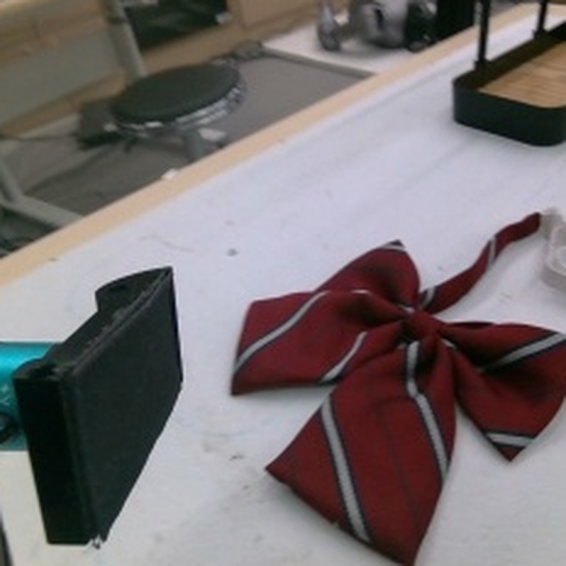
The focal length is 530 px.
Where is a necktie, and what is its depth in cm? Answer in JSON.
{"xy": [354, 335], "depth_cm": 25.2}
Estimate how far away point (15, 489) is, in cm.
22.0
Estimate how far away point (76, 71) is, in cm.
174.8
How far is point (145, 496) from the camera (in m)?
0.211
